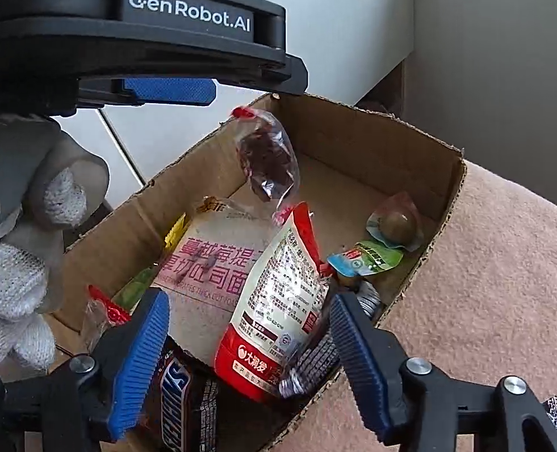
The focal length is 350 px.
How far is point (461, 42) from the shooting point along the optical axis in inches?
21.55

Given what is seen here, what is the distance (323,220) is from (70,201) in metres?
0.188

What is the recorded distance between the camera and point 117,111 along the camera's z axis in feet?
0.845

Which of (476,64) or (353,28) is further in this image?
(476,64)

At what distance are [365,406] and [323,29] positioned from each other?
45.1 centimetres

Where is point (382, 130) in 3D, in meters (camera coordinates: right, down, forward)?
(0.073, -0.065, 0.226)

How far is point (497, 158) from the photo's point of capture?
67.0cm

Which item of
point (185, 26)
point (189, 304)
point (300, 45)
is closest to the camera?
point (185, 26)

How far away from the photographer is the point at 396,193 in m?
0.248

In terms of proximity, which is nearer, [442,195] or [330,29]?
[442,195]

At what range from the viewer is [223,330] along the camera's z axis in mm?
170

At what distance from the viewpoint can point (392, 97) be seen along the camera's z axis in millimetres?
741

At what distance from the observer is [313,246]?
202 mm

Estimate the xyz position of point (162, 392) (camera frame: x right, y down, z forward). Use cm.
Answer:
(-5.3, 8.0, 14.6)

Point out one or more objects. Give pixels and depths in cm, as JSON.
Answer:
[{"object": "open brown cardboard box", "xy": [444, 183], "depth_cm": 21.0}]

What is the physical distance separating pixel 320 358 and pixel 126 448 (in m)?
0.116

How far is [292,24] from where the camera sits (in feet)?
1.190

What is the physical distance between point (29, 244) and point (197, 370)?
0.092 meters
